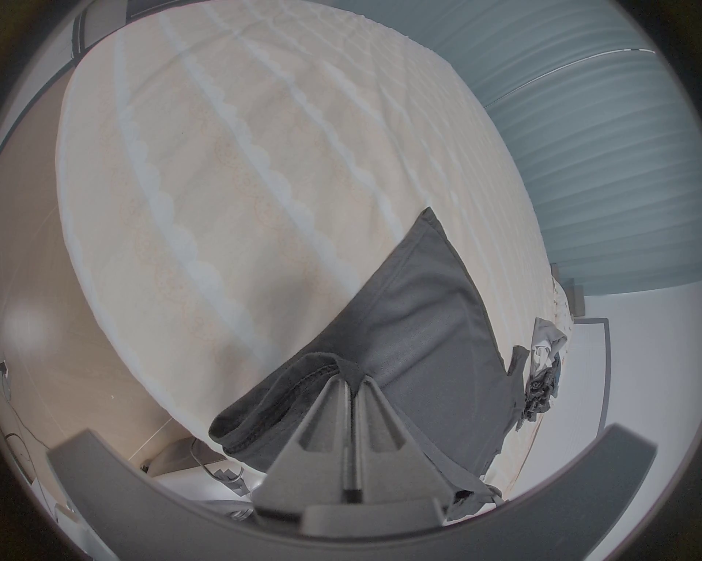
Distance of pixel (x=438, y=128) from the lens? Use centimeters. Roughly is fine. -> It's 27 centimeters away.
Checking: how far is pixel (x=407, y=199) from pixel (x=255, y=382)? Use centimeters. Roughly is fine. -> Close to 22 centimeters.
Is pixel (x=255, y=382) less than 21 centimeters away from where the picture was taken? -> yep
